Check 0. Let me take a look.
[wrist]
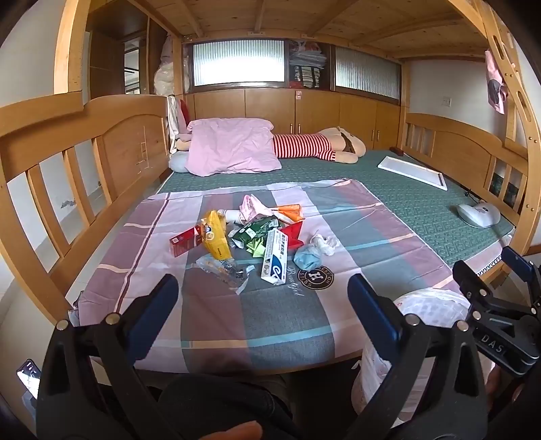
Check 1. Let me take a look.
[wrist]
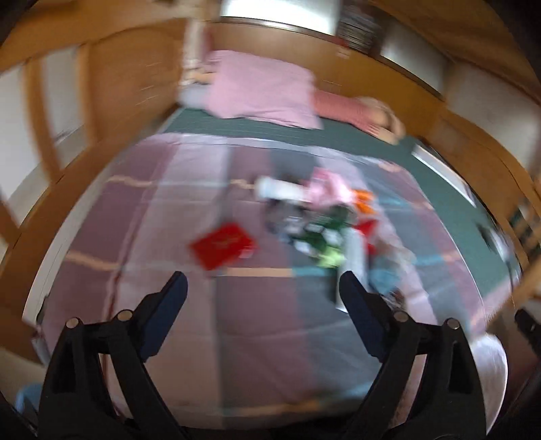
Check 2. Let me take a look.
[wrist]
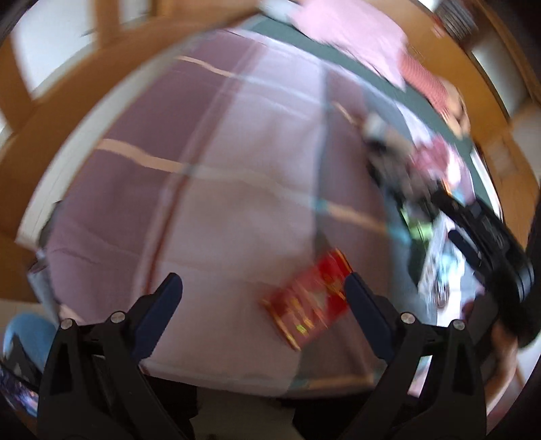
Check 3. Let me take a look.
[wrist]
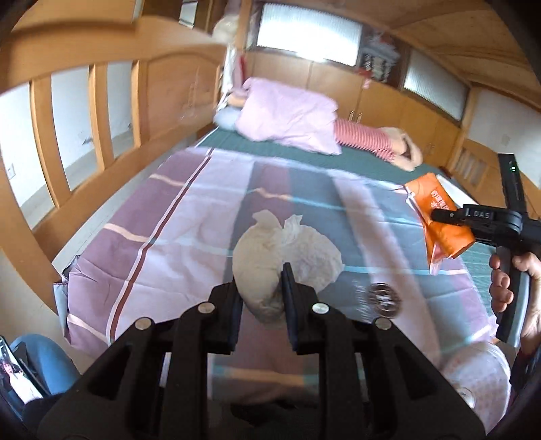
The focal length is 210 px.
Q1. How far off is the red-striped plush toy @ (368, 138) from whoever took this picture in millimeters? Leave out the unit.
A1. 1000

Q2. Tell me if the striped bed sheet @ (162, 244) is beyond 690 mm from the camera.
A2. No

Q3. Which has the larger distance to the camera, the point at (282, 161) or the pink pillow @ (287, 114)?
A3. pink pillow @ (287, 114)

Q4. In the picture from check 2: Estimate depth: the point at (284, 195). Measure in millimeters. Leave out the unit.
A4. 220

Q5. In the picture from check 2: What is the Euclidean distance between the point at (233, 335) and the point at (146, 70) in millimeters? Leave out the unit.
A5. 357

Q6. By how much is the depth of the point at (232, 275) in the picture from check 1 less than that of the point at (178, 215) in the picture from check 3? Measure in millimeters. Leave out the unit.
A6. 131

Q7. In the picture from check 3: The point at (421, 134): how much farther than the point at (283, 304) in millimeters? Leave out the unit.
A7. 1093

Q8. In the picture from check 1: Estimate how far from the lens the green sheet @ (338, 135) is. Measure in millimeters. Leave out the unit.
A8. 784

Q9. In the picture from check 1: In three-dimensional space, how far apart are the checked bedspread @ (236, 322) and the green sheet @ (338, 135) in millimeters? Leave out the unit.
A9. 808

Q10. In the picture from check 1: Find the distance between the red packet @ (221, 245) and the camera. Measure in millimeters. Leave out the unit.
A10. 290

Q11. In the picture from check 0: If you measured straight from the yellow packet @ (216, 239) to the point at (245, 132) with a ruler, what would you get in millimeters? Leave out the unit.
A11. 852

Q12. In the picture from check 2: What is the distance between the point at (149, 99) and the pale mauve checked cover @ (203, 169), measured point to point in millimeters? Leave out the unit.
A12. 133

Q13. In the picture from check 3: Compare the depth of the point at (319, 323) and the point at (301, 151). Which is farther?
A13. point at (301, 151)

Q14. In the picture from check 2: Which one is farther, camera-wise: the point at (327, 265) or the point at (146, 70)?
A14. point at (146, 70)

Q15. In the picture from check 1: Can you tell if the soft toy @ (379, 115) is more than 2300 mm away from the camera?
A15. No

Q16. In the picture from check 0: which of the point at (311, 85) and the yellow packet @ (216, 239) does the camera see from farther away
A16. point at (311, 85)

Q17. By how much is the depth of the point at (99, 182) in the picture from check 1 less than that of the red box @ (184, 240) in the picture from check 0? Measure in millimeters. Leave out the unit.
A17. 145

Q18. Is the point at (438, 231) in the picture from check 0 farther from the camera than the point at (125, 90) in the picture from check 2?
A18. Yes

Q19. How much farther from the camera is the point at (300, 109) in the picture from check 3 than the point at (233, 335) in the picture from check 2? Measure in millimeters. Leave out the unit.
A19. 727

